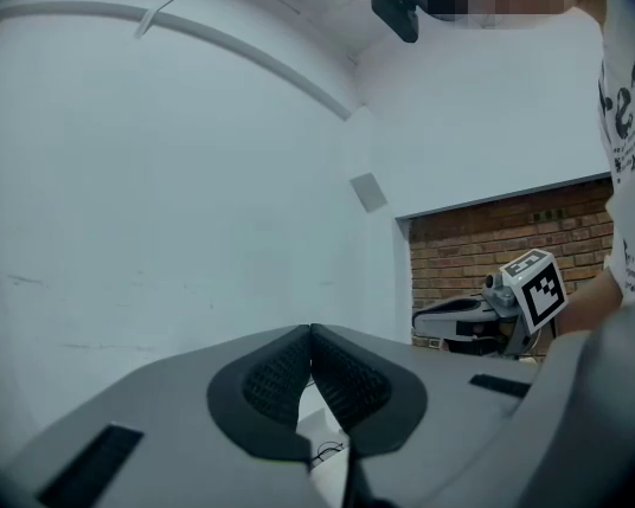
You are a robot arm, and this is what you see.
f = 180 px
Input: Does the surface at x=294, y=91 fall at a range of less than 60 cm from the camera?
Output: no
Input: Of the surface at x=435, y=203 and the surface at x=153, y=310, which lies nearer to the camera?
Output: the surface at x=153, y=310
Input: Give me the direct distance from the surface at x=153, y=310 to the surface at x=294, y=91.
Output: 117.5 cm
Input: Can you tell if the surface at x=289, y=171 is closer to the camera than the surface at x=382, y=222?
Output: yes
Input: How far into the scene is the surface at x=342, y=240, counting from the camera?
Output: 91.4 cm
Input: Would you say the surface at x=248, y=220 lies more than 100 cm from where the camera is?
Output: no
